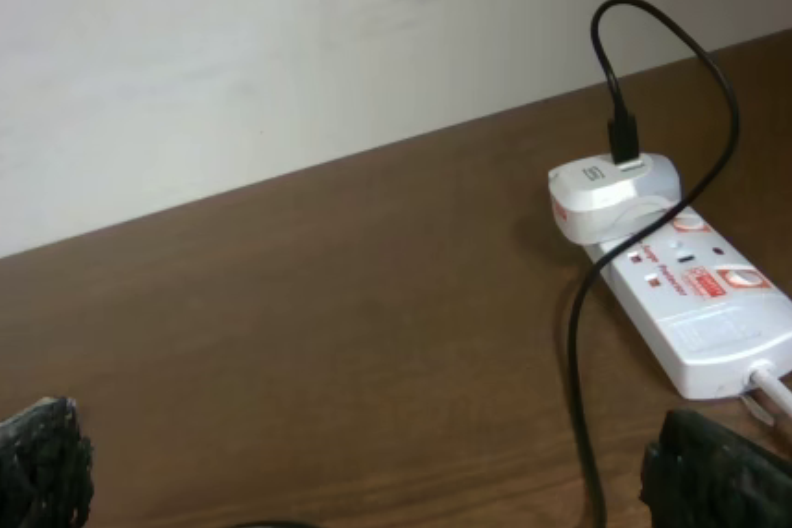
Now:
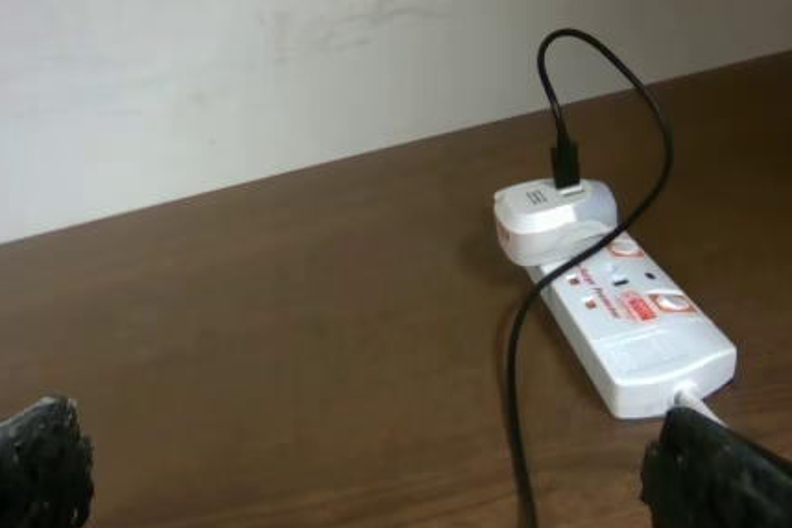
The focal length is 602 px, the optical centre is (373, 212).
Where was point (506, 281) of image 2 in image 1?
[565, 260]
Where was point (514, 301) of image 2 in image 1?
[573, 281]
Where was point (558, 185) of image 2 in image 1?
[616, 160]
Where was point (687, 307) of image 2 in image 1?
[760, 282]
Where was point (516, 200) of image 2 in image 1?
[571, 177]
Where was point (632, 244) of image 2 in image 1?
[697, 219]
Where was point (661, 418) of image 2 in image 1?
[735, 398]
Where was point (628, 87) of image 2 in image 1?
[690, 55]
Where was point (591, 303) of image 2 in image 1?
[655, 281]
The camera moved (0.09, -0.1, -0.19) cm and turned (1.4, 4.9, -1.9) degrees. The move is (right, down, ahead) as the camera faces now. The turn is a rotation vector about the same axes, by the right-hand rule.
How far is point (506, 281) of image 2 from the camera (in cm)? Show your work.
Match in image 1: (565, 260)
Lens distortion: small
With the camera's turn undone = (565, 260) rotated by (-1.4, -4.9, 1.9) degrees = (508, 279)
Parallax in x = 508 - 506 = 2 px, too small to triangulate
Depth ~ 40.0 cm
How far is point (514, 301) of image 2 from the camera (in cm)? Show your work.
Match in image 1: (573, 281)
Lens distortion: small
With the camera's turn undone = (573, 281) rotated by (-1.4, -4.9, 1.9) degrees = (515, 300)
Parallax in x = 515 - 514 = 1 px, too small to triangulate
Depth ~ 38.1 cm
